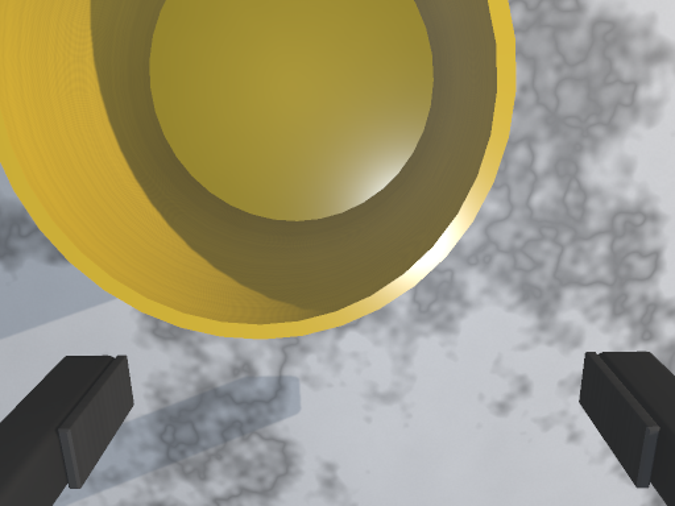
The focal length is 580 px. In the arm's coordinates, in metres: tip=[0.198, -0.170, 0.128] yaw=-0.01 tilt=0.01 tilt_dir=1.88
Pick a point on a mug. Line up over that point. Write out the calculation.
Mug: pixel (255, 148)
Where the gripper would land: (353, 293)
Offset right in the image ≈ -0.028 m
Offset up in the image ≈ 0.048 m
Image right, in the arm's axes = (cos(yaw), sin(yaw)) = (cos(-0.01), sin(-0.01)) = (1.000, -0.010)
Image up, in the arm's axes = (-sin(yaw), cos(yaw)) = (0.010, 1.000)
Move = offset right × image right + offset up × image up = -0.028 × (1.000, -0.010) + 0.048 × (0.010, 1.000) = (-0.028, 0.048) m
Goal = tip + move = (0.198, -0.170) + (-0.028, 0.048) = (0.170, -0.122) m
Length of the move = √((-0.028)² + 0.048²) = 0.056 m
Lined up before the move (within 0.02 m)? 0.056 ≥ 0.02, so no
